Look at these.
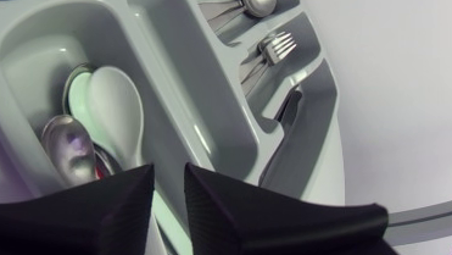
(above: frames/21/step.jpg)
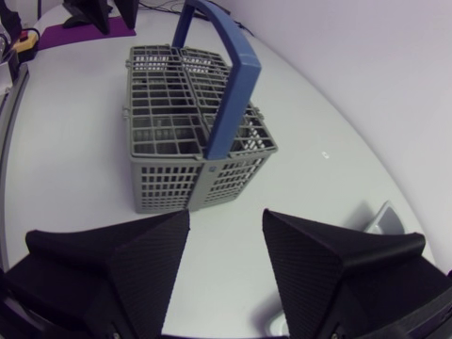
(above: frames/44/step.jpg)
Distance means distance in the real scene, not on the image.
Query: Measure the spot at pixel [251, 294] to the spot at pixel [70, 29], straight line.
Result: 36 inches
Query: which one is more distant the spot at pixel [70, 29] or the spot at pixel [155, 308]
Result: the spot at pixel [70, 29]
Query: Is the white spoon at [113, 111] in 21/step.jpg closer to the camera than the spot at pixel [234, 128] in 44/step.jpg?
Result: yes
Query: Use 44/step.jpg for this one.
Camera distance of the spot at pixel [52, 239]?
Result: 2 inches
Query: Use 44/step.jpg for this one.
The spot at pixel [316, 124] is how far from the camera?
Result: 21 inches
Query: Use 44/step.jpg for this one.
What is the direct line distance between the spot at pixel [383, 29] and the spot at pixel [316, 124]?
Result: 16 inches
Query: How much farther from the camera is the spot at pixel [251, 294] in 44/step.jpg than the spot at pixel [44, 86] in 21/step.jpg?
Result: 5 inches
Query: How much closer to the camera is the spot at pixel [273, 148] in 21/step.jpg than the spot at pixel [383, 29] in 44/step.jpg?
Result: 9 inches
